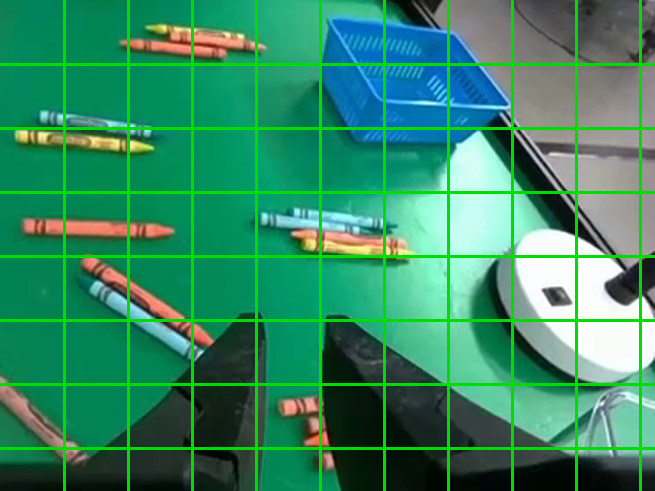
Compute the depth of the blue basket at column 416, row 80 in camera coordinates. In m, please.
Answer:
0.584
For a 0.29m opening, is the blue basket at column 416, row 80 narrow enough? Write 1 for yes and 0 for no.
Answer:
1
